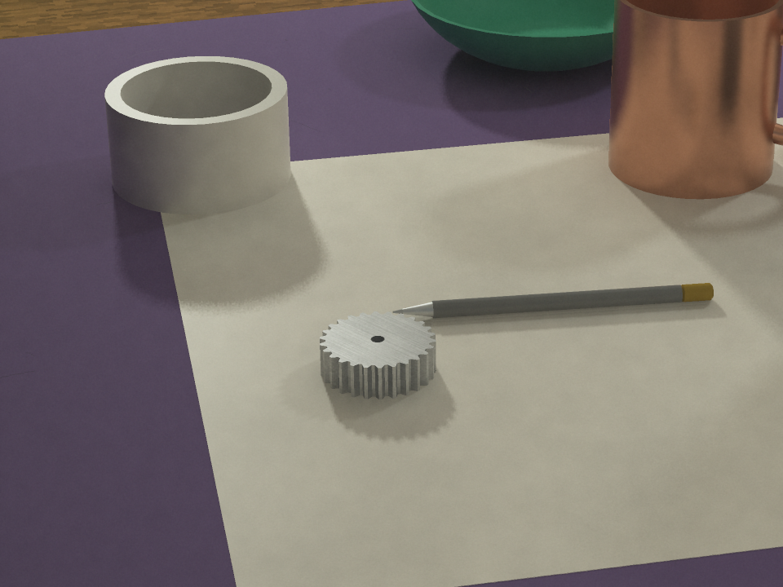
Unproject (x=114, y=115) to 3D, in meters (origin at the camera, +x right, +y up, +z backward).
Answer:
(-0.136, 0.088, -1.005)

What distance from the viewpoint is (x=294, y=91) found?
114.8 cm

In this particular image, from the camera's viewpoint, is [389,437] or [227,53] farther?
[227,53]

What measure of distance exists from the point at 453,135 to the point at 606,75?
12.2 centimetres

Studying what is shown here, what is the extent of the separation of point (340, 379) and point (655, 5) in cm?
31.3

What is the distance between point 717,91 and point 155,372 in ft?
1.03

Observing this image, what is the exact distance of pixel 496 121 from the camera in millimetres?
1106

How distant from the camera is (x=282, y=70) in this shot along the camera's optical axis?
3.862 feet

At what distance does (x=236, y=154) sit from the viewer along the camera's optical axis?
1.00 metres

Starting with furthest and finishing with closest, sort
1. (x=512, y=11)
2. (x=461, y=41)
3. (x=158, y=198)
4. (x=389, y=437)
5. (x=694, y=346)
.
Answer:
(x=512, y=11), (x=461, y=41), (x=158, y=198), (x=694, y=346), (x=389, y=437)

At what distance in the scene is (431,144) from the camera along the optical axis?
3.543ft

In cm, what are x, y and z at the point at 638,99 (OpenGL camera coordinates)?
(12.2, 9.5, -100.5)

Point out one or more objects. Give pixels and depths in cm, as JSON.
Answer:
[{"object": "gear", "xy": [378, 355], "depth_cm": 85.0}, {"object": "bowl", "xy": [528, 23], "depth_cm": 122.9}]

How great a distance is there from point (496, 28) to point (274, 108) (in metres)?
0.26

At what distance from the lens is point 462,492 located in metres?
0.79

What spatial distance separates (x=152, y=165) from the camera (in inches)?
39.36

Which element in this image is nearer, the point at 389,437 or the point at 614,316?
the point at 389,437

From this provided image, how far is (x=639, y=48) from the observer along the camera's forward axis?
0.99 metres
